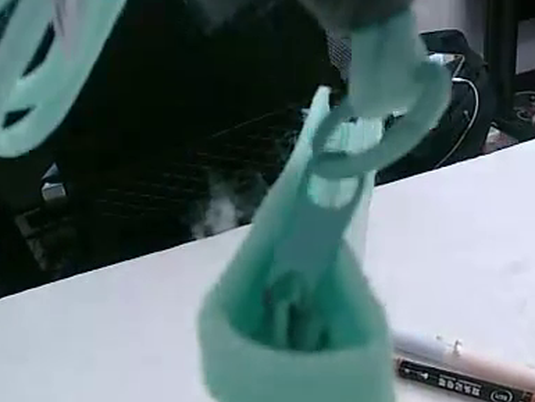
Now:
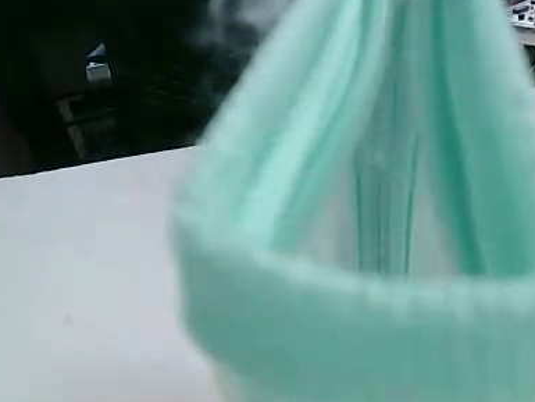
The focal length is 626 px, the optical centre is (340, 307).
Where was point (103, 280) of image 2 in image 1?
[75, 390]
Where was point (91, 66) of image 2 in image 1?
[46, 186]
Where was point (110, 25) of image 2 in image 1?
[62, 148]
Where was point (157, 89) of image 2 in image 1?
[112, 201]
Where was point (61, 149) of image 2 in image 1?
[21, 260]
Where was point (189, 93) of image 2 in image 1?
[143, 201]
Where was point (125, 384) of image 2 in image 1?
out of view
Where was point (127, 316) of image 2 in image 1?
out of view
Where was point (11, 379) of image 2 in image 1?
out of view
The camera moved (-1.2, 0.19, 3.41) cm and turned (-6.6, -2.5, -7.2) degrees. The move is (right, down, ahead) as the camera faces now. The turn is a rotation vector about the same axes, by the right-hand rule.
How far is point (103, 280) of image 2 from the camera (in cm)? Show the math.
Match in image 1: (75, 390)
Lens distortion: small
With the camera's turn undone = (75, 390) rotated by (6.6, 2.5, 7.2) degrees = (104, 285)
Disparity in y = 285 - 280 = 5 px, too small to triangulate
Depth by eye ≈ 36.5 cm
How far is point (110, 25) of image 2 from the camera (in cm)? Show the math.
Match in image 1: (62, 148)
Lens distortion: small
With the camera's turn undone = (62, 148) rotated by (6.6, 2.5, 7.2) degrees = (111, 39)
Disparity in y = 39 - 25 = 14 px
Pixels from centre = 39 - 307 = -268 px
Depth = (focal length · move down - pixels from centre · move ahead) / disparity = (626 · 0.19 - (-268) · 3.41) / 14 = (118.94 - (-913.88)) / 14 = 1032.82 / 14 = 73.8 cm
